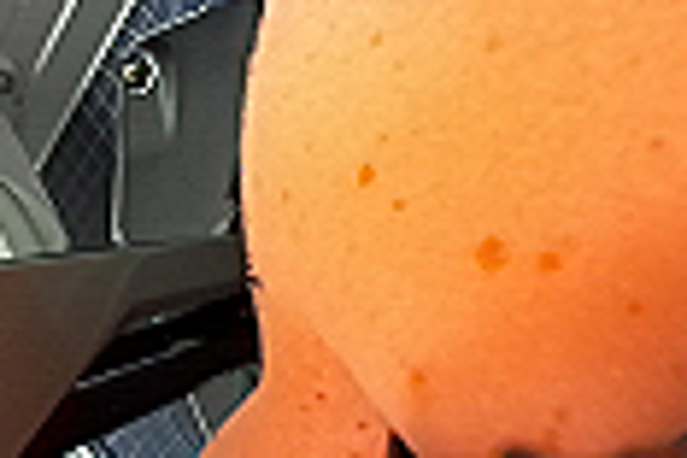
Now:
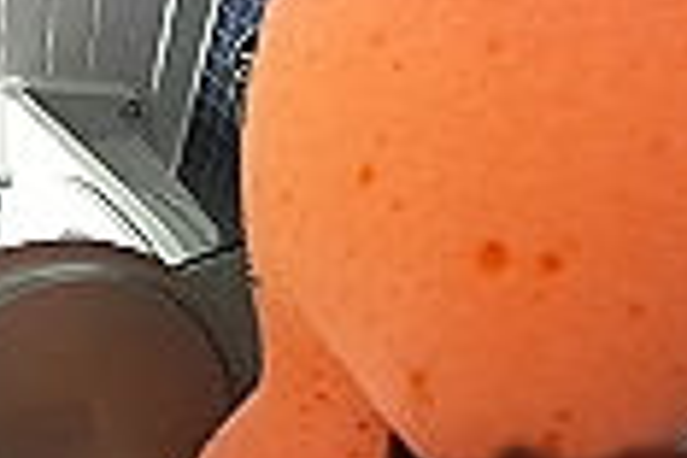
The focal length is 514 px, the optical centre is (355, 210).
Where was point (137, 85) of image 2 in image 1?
[17, 58]
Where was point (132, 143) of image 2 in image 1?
out of view
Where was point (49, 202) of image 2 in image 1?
out of view
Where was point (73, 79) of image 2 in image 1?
out of view
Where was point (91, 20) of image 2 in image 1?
out of view
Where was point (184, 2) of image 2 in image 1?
out of view
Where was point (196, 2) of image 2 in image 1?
out of view
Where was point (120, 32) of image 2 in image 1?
out of view
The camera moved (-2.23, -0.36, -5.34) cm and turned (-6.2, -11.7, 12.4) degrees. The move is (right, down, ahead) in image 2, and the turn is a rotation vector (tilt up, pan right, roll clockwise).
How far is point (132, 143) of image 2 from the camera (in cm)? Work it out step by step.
In image 1: out of view, so can't triangulate
Depth by eye ≈ 106.3 cm
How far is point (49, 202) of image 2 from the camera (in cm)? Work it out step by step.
In image 1: out of view, so can't triangulate
Depth by eye ≈ 85.4 cm
